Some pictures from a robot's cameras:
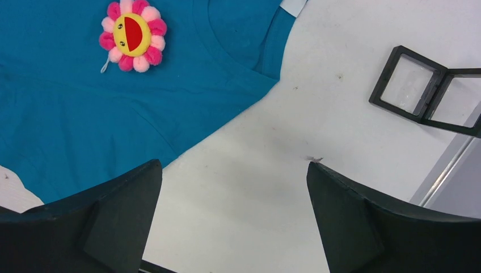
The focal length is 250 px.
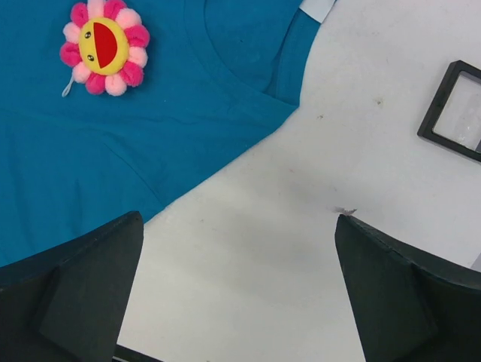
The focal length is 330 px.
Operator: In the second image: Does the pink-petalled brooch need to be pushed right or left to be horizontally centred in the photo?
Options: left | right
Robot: right
